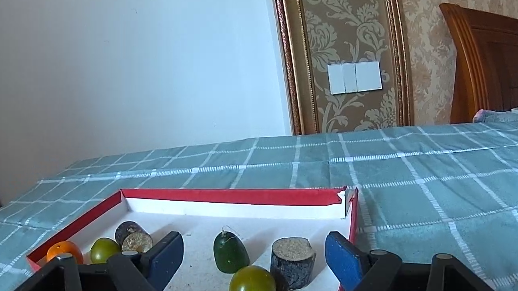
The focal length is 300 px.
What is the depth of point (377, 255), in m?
0.092
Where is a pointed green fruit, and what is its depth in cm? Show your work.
Location: (230, 252)
Endpoints: (214, 258), (243, 243)
Size in pixels = √((243 - 214)² + (258 - 243)²) = 33 px
Real size ≈ 2.9 cm
Depth = focal length × real size / size in pixels = 300 × 2.9 / 33 = 26.4 cm
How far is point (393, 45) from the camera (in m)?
0.809
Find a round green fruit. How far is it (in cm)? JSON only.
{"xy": [252, 286], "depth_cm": 19.9}
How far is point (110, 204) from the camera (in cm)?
37.9
